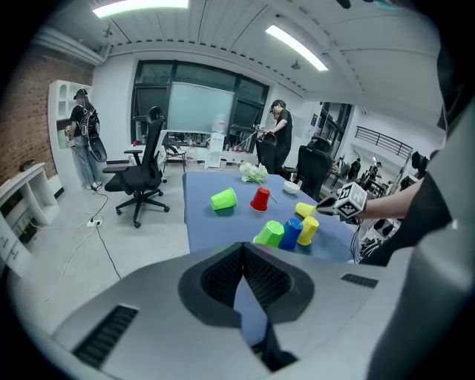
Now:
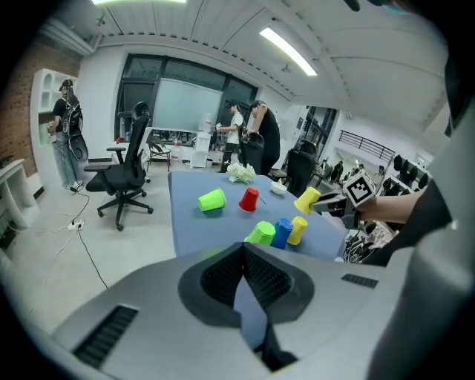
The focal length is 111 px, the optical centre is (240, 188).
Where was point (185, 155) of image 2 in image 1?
[199, 156]
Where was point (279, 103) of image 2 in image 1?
[292, 100]
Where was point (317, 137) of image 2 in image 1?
[332, 134]
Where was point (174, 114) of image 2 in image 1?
[187, 116]
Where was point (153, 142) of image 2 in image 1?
[168, 144]
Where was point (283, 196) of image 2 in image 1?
[296, 195]
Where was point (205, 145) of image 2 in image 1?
[219, 146]
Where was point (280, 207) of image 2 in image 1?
[293, 206]
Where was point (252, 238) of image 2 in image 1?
[260, 237]
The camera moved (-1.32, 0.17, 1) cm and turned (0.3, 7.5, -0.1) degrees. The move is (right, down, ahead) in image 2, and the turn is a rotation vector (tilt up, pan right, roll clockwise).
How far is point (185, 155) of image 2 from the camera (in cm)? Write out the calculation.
Match in image 1: (199, 156)
Lens distortion: small
With the camera's turn undone = (199, 156) rotated by (-0.3, -7.5, 0.1) degrees = (182, 155)
Disparity in x = 182 − 185 = -3 px, too small to triangulate
Depth ≈ 255.4 cm
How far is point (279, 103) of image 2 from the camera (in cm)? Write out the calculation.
Match in image 1: (292, 100)
Lens distortion: too large to triangulate
Depth ≈ 300.9 cm
